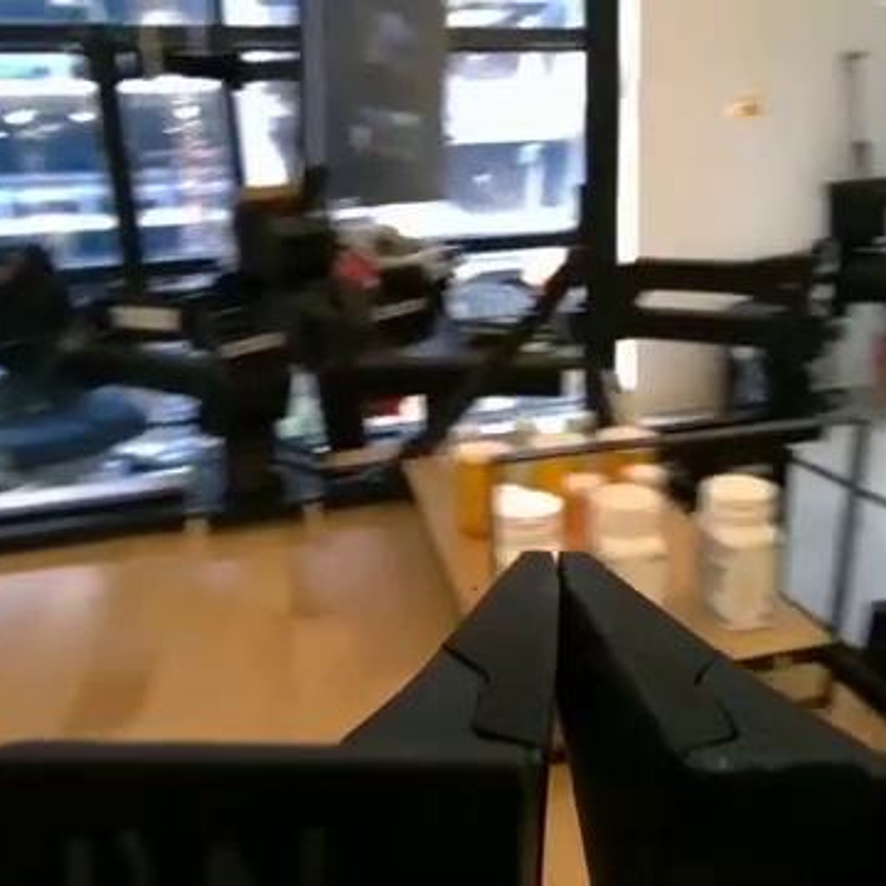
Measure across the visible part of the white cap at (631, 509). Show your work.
Physical span ≈ 3.9 cm
Edge pixels: (595, 513), (664, 507)
Span in pixels = √((664 - 595)² + (513 - 507)²) = 69 px
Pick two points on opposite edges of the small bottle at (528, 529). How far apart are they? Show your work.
Physical span ≈ 3.8 cm
Edge pixels: (495, 529), (562, 529)
Span in pixels = 562 - 495 = 67 px
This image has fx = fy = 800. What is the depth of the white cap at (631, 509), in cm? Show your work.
Depth = focal length × physical span / span in pixels = 800 × 3.9 / 69 = 45.2 cm
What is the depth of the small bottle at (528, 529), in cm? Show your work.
Depth = focal length × physical span / span in pixels = 800 × 3.8 / 67 = 45.4 cm
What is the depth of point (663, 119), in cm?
272.8
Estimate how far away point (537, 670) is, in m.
0.071
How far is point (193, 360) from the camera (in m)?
0.747
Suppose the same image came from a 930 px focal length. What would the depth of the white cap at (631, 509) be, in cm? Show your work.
Depth = focal length × physical span / span in pixels = 930 × 3.9 / 69 = 52.6 cm
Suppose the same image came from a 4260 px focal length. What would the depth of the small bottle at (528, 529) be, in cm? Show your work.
Depth = focal length × physical span / span in pixels = 4260 × 3.8 / 67 = 241.6 cm
